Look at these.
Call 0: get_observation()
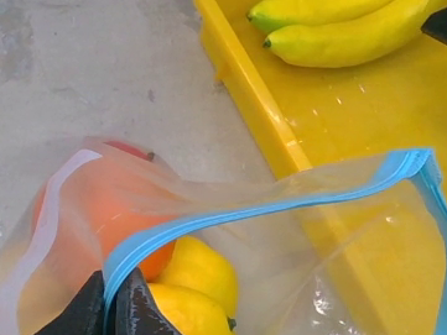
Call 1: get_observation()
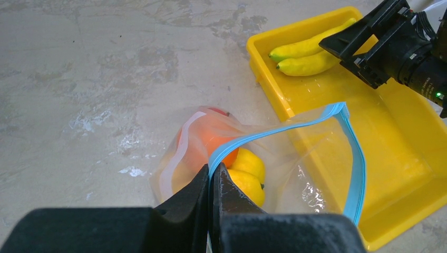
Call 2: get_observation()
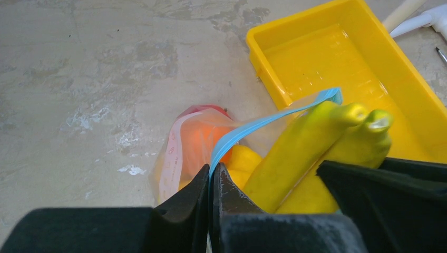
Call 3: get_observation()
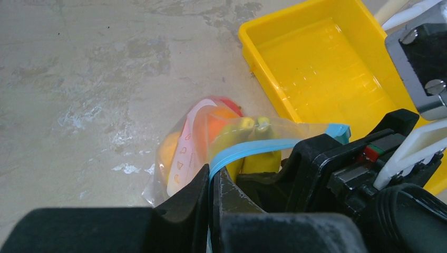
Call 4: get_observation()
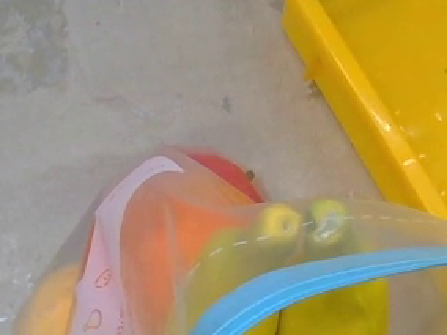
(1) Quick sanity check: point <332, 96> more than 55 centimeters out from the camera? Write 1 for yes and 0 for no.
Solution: 0
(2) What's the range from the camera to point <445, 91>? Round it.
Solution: ~43 centimeters
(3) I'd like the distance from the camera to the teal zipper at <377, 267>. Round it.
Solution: ~14 centimeters
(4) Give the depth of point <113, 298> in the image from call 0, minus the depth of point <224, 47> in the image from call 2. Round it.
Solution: -31 centimeters
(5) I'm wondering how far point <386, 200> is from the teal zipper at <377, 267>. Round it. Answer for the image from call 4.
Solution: ~26 centimeters
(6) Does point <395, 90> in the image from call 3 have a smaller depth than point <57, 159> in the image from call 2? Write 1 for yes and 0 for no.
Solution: 0
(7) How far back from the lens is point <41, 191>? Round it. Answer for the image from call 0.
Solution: ~34 centimeters
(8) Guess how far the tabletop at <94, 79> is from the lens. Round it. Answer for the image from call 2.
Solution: ~39 centimeters
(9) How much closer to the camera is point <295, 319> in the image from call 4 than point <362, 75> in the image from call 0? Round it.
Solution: 28 centimeters
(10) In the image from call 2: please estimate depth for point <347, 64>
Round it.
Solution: ~45 centimeters
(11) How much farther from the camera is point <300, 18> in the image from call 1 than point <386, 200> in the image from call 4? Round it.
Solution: 10 centimeters
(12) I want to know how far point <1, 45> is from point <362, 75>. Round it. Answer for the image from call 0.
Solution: ~30 centimeters
